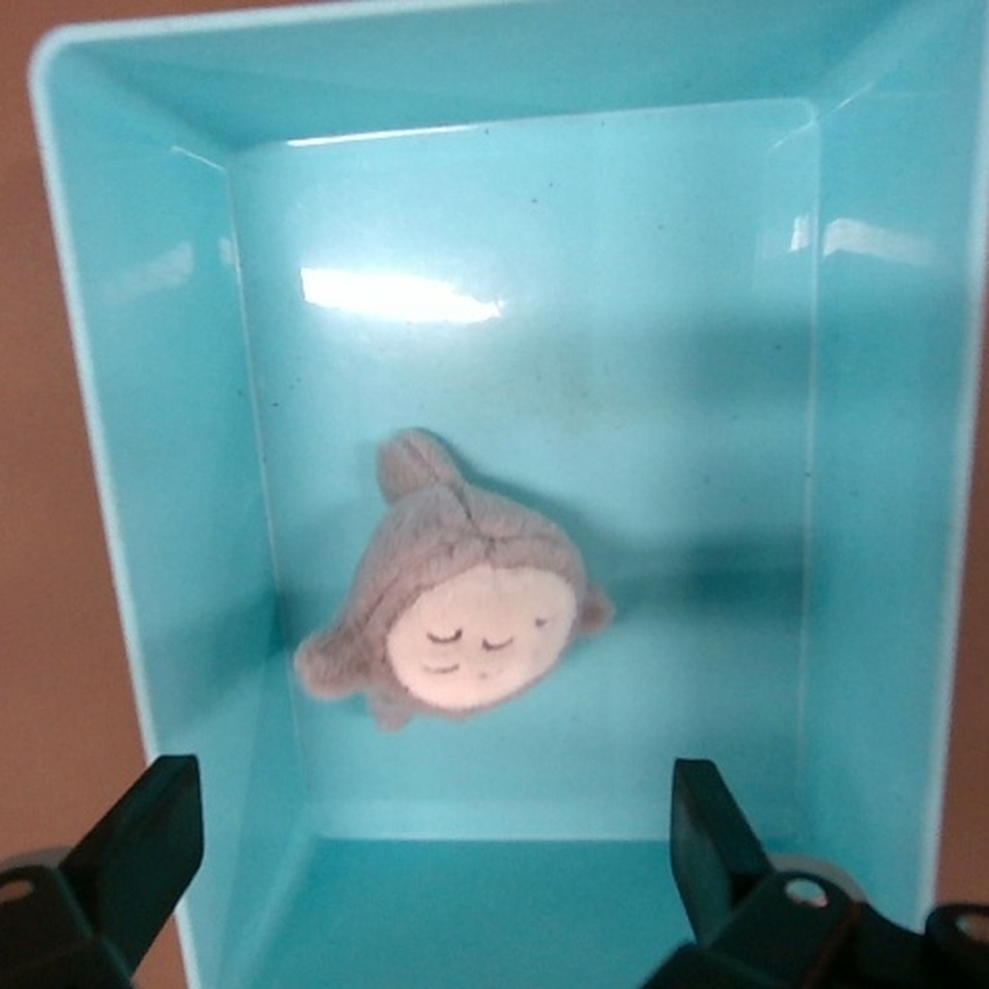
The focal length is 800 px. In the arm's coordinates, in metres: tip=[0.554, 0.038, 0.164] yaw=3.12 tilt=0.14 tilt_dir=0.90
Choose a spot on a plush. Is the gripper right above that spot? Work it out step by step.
Plush: at (472, 596)
Spot straight below the gripper: (481, 632)
Gap right in the image: about -0.002 m
Gap up in the image: about 0.012 m
Image right, in the arm's axes = (cos(yaw), sin(yaw)) = (cos(3.12), sin(3.12)) = (-1.000, 0.022)
Image up, in the arm's axes = (-sin(yaw), cos(yaw)) = (-0.022, -1.000)
Move = gap right * image right + gap up * image up = -0.002 * (-1.000, 0.022) + 0.012 * (-0.022, -1.000) = (0.002, -0.012) m
New position = tip + move = (0.554, 0.038) + (0.002, -0.012) = (0.556, 0.026) m
Length of the move = sqrt(0.002^2 + (-0.012)^2) = 0.012 m
Lined up (within 0.02 m)? 0.012 < 0.02, so yes
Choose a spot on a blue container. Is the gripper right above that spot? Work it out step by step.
Blue container: at (648, 248)
Spot straight below the gripper: (481, 632)
Gap right in the image: about 0.059 m
Gap up in the image: about 0.126 m
Image right, in the arm's axes = (cos(yaw), sin(yaw)) = (cos(3.12), sin(3.12)) = (-1.000, 0.022)
Image up, in the arm's axes = (-sin(yaw), cos(yaw)) = (-0.022, -1.000)
Move = gap right * image right + gap up * image up = 0.059 * (-1.000, 0.022) + 0.126 * (-0.022, -1.000) = (-0.062, -0.125) m
New position = tip + move = (0.554, 0.038) + (-0.062, -0.125) = (0.492, -0.087) m
Length of the move = sqrt((-0.062)^2 + (-0.125)^2) = 0.140 m
Lined up (within 0.02 m)? 0.140 >= 0.02, so no
